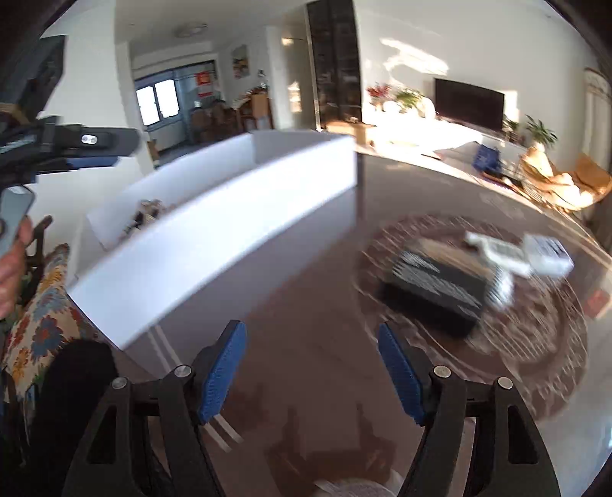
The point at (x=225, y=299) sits 24.3 cm from the camera.
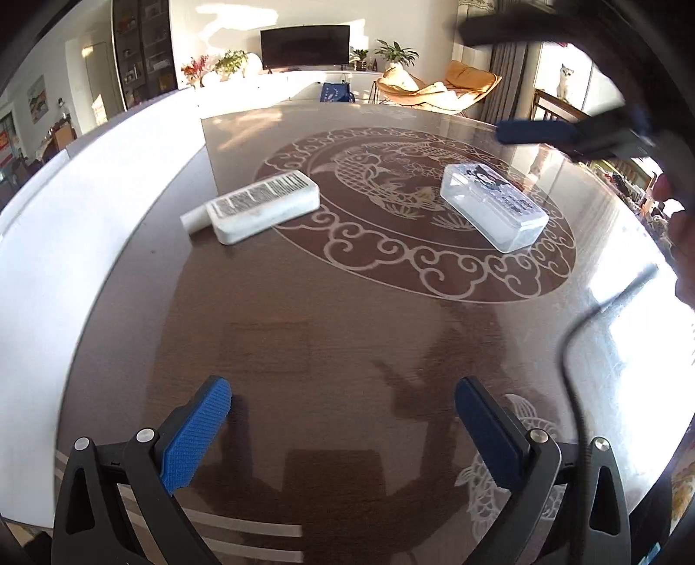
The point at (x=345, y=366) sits 12.1 cm from the camera.
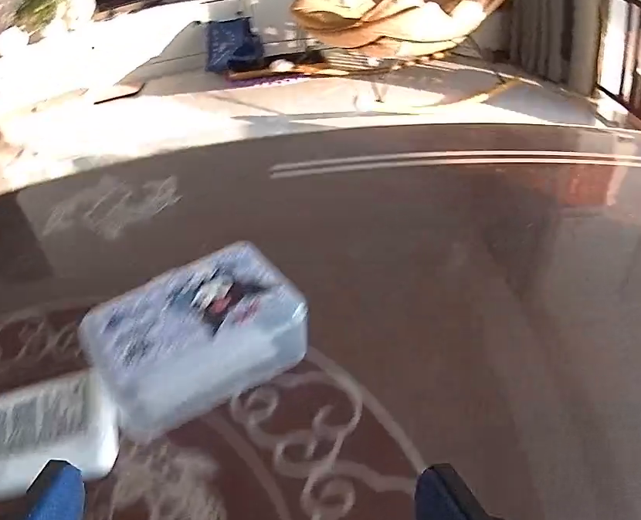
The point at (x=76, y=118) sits 218.4 cm from the camera.
